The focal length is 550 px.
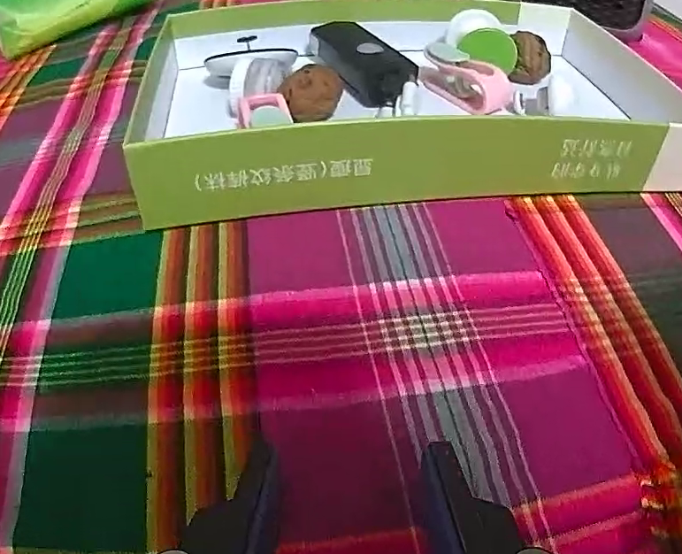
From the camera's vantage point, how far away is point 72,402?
13.7 centimetres

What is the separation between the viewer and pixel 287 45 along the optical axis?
282 millimetres

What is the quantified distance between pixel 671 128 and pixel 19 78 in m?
0.368

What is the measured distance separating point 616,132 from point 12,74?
360 millimetres

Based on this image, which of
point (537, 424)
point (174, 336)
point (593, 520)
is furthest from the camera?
point (174, 336)

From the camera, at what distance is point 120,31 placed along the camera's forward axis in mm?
343

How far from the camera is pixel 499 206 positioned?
197 mm

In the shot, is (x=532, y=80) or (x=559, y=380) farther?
(x=532, y=80)

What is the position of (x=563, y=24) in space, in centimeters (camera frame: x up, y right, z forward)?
(15.9, 13.6, 29.3)

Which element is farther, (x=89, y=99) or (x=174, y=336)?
(x=89, y=99)

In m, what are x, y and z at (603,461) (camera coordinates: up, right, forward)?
(-0.047, 0.069, 0.125)

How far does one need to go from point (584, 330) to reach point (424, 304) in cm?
5.1

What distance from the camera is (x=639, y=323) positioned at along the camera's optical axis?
0.159 m

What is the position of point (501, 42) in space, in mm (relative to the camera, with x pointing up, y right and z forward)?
(120, 80, 250)

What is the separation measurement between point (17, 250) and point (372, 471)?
0.507 ft

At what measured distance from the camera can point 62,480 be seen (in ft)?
0.396

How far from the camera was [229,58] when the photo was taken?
0.777 ft

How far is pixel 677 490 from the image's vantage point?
117 mm

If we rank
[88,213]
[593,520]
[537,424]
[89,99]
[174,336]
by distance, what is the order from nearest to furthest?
[593,520] → [537,424] → [174,336] → [88,213] → [89,99]

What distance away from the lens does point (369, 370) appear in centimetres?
14.7

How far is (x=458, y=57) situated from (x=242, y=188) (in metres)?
0.133

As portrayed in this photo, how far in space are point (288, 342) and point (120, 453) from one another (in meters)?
0.056

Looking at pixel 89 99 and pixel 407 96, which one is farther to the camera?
pixel 89 99
